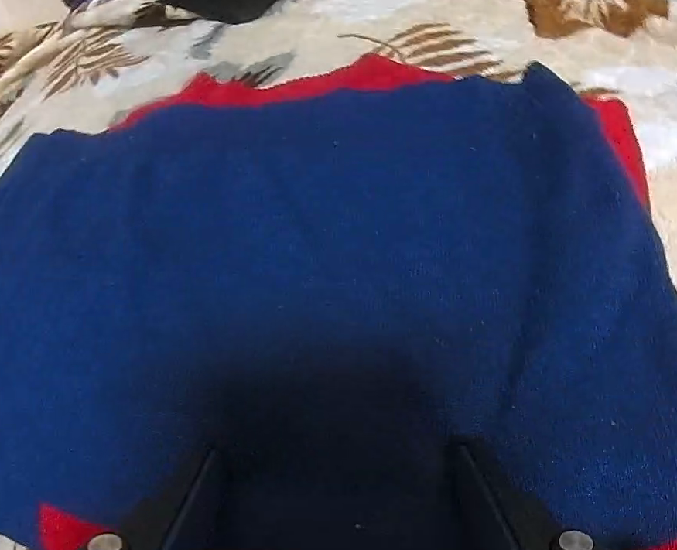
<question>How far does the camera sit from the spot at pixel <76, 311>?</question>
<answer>about 16 cm</answer>
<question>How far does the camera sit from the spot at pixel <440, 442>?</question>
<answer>about 11 cm</answer>
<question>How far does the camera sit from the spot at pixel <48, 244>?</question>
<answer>about 19 cm</answer>
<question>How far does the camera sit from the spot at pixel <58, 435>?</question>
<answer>about 14 cm</answer>
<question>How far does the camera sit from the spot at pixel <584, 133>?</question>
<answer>about 16 cm</answer>
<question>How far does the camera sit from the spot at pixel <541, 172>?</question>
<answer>about 17 cm</answer>
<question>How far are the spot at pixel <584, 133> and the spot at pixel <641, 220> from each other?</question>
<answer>about 5 cm</answer>
